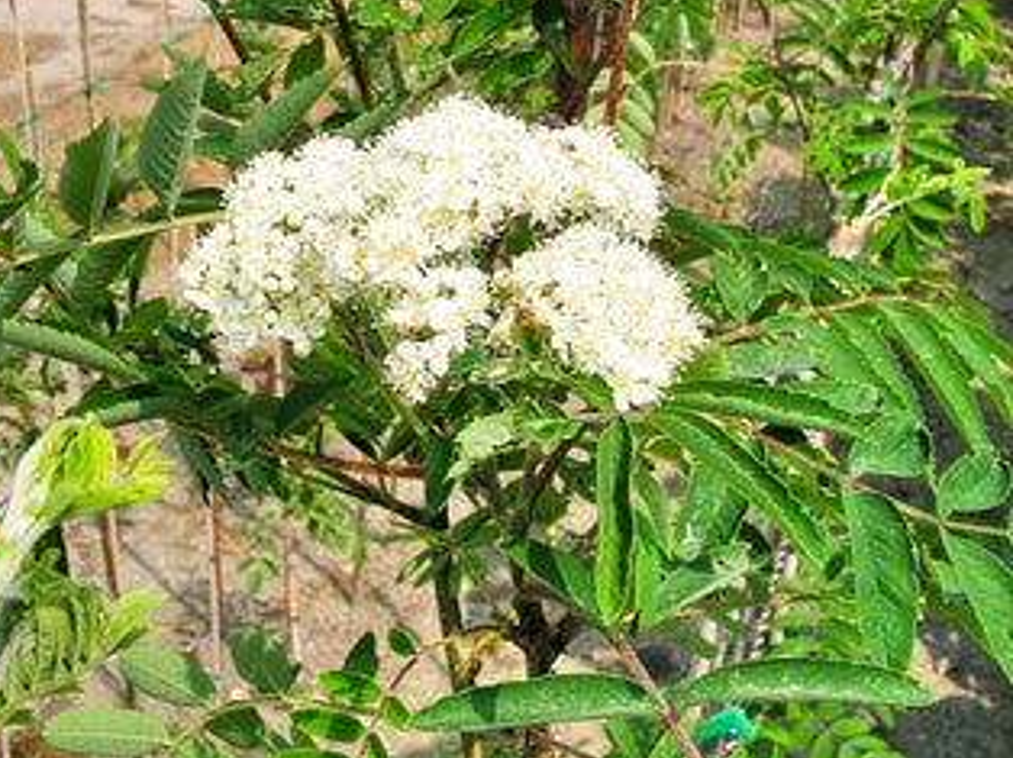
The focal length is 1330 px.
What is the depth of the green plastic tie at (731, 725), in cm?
105.2
